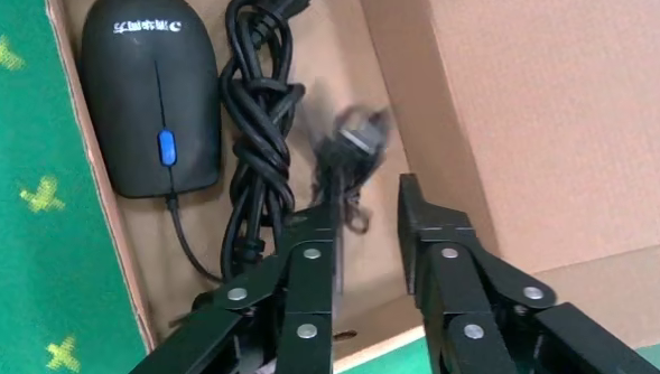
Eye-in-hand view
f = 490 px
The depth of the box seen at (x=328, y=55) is 30.6 centimeters.
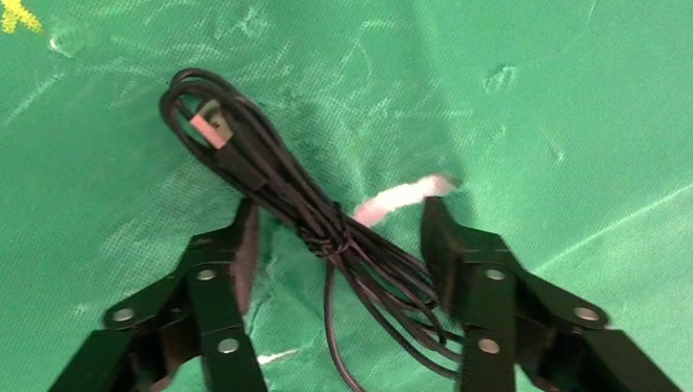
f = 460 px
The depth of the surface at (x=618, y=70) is 19.9 centimeters.
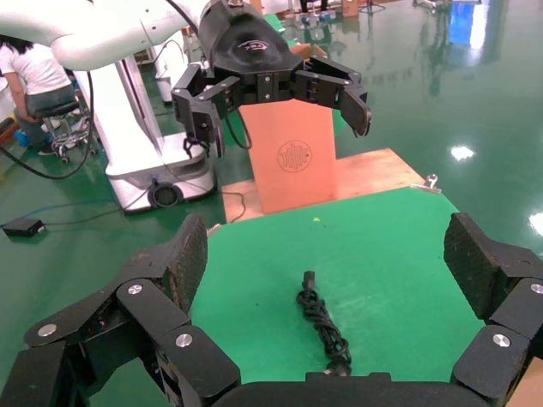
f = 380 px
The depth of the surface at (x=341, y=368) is 53.5 centimeters.
